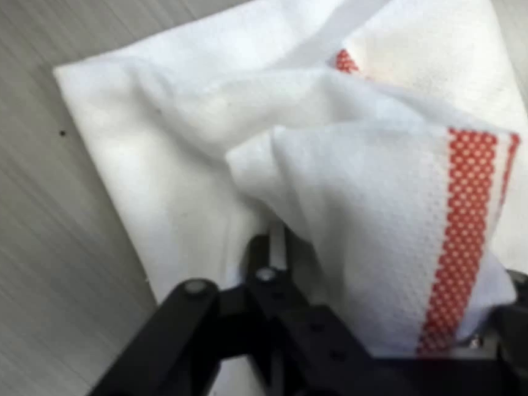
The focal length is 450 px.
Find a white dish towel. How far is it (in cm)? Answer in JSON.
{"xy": [317, 111], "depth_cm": 12.9}
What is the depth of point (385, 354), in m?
0.108
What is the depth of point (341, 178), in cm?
10.6
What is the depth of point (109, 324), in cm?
17.1
